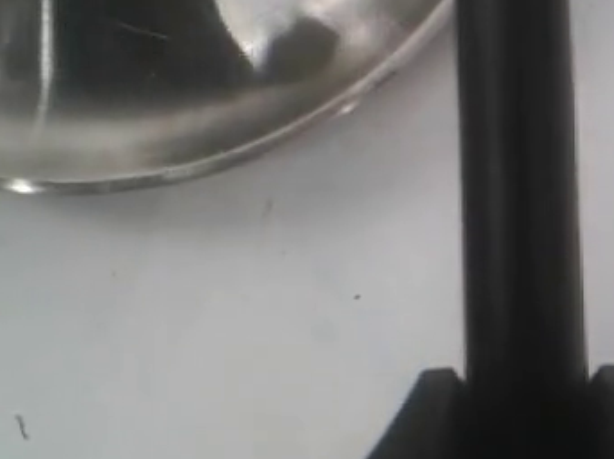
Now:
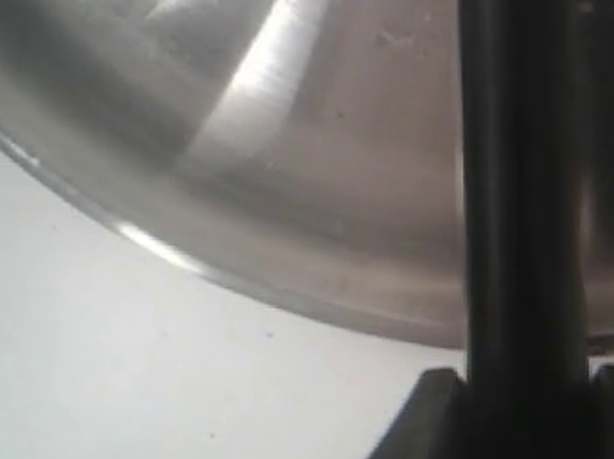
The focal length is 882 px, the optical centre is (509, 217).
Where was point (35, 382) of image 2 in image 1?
out of view
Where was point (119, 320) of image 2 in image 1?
out of view
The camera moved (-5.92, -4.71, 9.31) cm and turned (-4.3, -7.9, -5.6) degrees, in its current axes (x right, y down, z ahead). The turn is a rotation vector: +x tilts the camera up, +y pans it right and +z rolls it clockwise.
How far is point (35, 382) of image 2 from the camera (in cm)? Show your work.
In image 1: out of view, so can't triangulate
Depth ≈ 19.1 cm
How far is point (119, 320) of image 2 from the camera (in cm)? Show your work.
In image 1: out of view, so can't triangulate
Depth ≈ 18.3 cm
